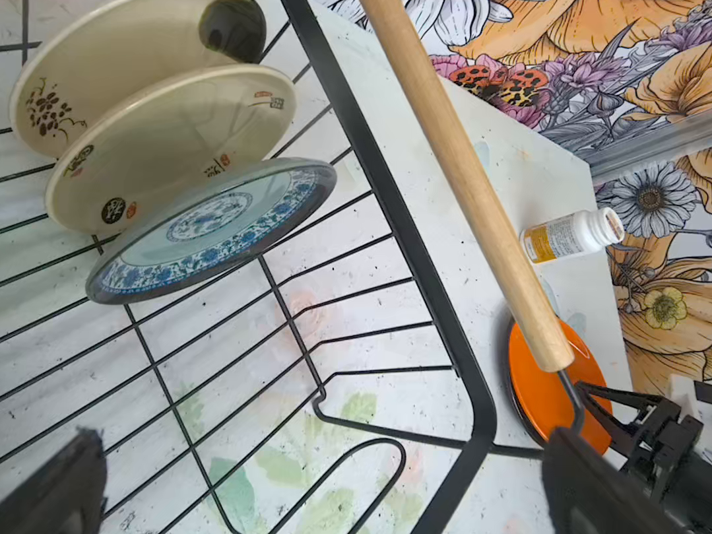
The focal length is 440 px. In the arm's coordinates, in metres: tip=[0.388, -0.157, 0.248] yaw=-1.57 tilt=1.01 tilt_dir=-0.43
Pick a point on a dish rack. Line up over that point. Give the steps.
Dish rack: pixel (169, 431)
Going straight down, the gripper lands at: (108, 430)
Offset right in the picture ≈ 0.036 m
Offset up in the picture ≈ -0.001 m
Picture right, in the arm's axes = (cos(yaw), sin(yaw)) = (cos(-1.57), sin(-1.57)) = (0.001, -1.000)
Picture up, in the arm's axes = (-sin(yaw), cos(yaw)) = (1.000, 0.001)
Move = offset right * picture right + offset up * picture up = 0.036 * (0.001, -1.000) + (-0.001) * (1.000, 0.001) = (-0.001, -0.036) m
Target = tip + move = (0.388, -0.157) + (-0.001, -0.036) = (0.387, -0.193) m
Distance to move = sqrt((-0.001)^2 + (-0.036)^2) = 0.036 m
Lined up before moving (within 0.02 m)? 0.036 >= 0.02, so no
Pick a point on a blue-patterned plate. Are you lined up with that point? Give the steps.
Blue-patterned plate: pixel (213, 230)
Going straight down, the gripper lands at: (108, 430)
Offset right in the picture ≈ 0.031 m
Offset up in the picture ≈ 0.110 m
Picture right, in the arm's axes = (cos(yaw), sin(yaw)) = (cos(-1.57), sin(-1.57)) = (0.001, -1.000)
Picture up, in the arm's axes = (-sin(yaw), cos(yaw)) = (1.000, 0.001)
Move = offset right * picture right + offset up * picture up = 0.031 * (0.001, -1.000) + 0.110 * (1.000, 0.001) = (0.110, -0.031) m
Target = tip + move = (0.388, -0.157) + (0.110, -0.031) = (0.498, -0.188) m
Distance to move = sqrt(0.110^2 + (-0.031)^2) = 0.114 m
Lined up (within 0.02 m)? 0.114 >= 0.02, so no
